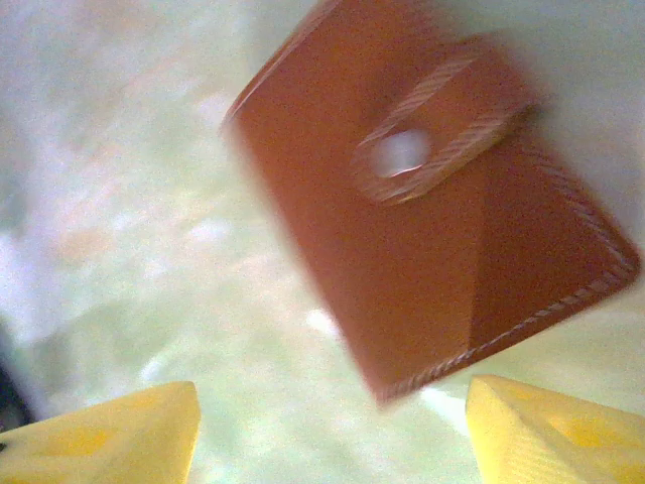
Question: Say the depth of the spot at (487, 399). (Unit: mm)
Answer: 82 mm

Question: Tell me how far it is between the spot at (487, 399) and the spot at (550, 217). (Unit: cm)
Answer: 4.1 cm

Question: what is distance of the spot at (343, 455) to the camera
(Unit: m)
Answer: 0.138 m

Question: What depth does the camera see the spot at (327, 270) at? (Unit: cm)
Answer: 11.6 cm

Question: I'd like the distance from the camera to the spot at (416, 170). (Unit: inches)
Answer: 3.9 in

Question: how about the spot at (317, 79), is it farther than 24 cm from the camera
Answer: no

